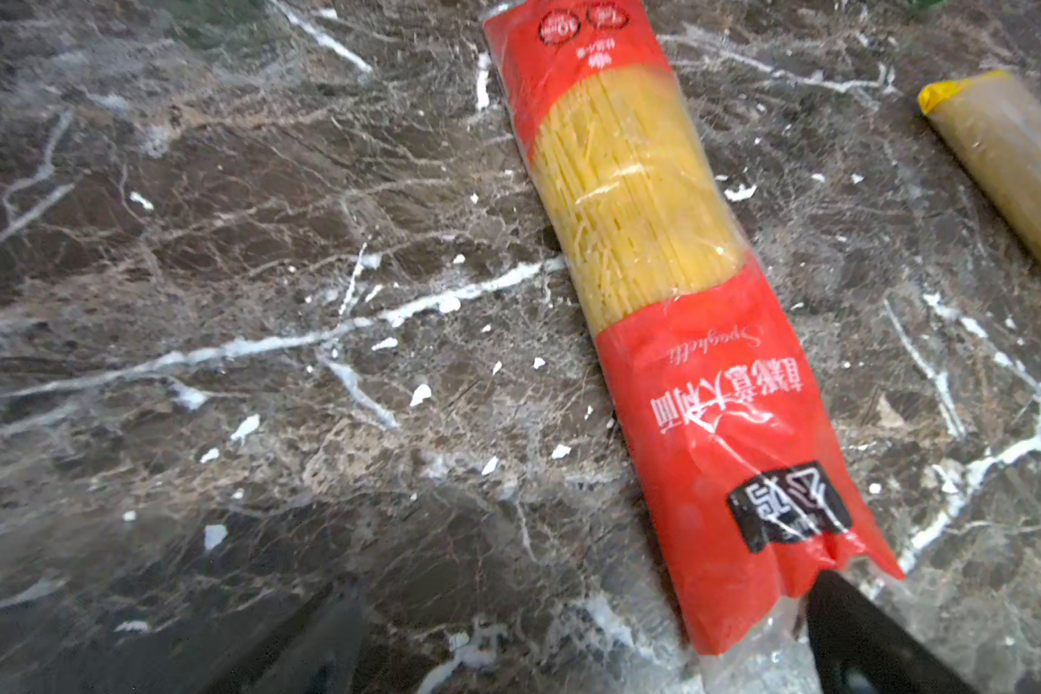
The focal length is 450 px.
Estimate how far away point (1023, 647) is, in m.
0.180
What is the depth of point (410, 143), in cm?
21.0
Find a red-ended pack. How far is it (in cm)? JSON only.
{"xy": [758, 509], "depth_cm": 14.2}
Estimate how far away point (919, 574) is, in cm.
18.3
